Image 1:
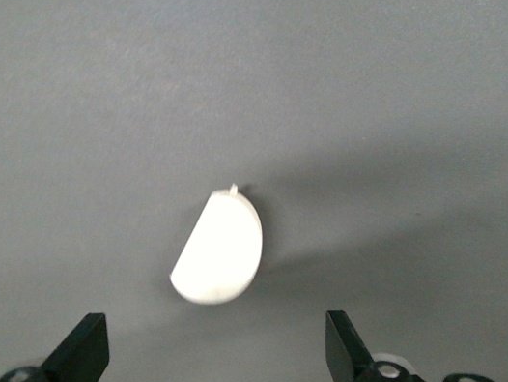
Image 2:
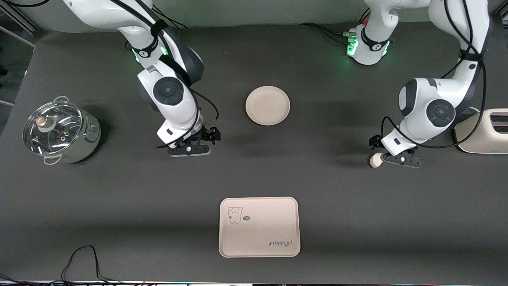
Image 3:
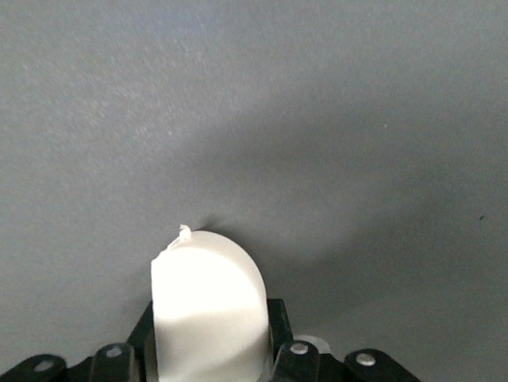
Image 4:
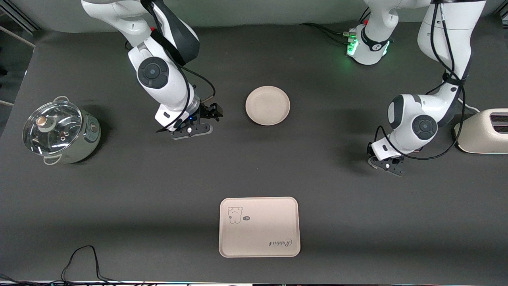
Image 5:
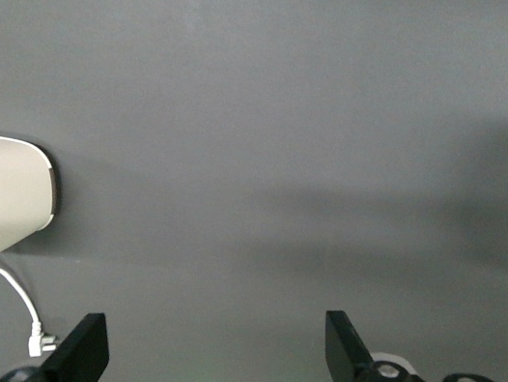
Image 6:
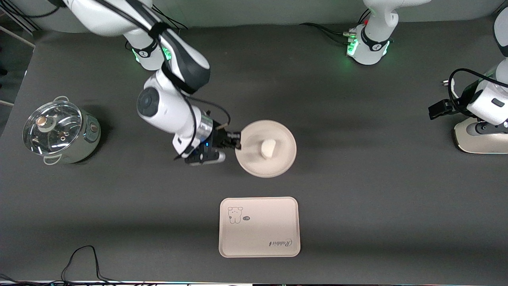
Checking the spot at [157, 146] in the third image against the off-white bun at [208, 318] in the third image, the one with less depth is the off-white bun at [208, 318] in the third image.
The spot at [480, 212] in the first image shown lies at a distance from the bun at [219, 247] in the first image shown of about 166 millimetres.
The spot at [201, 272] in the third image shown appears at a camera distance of 134 millimetres.
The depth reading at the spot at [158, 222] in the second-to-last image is 553 millimetres.
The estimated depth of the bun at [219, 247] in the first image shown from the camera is 221 millimetres.
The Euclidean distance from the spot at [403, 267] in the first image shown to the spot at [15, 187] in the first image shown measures 257 millimetres.
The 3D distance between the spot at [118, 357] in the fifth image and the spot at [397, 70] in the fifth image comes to 617 millimetres.
